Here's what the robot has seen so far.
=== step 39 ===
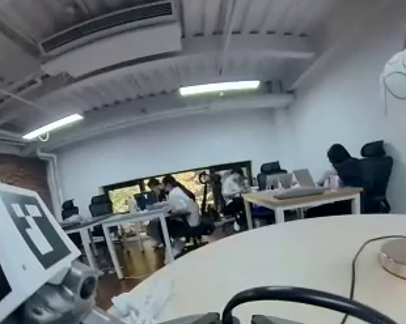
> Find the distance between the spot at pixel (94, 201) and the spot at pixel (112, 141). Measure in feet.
~3.9 feet.
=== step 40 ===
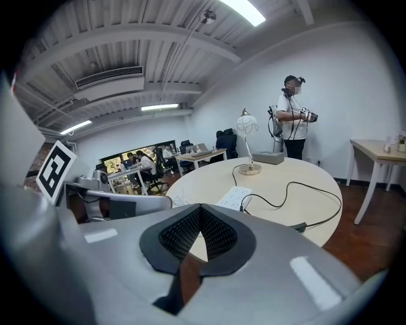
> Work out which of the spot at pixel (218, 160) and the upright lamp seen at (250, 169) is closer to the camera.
The upright lamp seen at (250, 169).
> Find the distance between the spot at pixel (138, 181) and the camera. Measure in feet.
~6.6 feet.
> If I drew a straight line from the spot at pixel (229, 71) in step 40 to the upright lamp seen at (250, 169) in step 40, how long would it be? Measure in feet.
~8.0 feet.
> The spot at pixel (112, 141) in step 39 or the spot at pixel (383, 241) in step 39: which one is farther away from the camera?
The spot at pixel (112, 141) in step 39.
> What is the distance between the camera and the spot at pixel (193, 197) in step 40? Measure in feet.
~1.5 feet.
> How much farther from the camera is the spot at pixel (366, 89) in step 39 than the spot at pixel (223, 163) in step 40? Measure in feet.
2.5 feet.
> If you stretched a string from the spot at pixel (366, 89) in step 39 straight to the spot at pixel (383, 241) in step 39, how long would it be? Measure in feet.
~6.9 feet.
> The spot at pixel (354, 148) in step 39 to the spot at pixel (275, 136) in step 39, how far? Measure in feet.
~6.2 feet.
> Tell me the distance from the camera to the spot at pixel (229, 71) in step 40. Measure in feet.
~5.7 feet.
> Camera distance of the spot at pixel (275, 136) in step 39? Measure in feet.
~12.3 feet.
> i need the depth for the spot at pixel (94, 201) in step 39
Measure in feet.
~12.0 feet.
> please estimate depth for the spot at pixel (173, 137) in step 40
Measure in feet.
~12.3 feet.
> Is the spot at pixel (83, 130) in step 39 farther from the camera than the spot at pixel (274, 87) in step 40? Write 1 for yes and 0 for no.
1
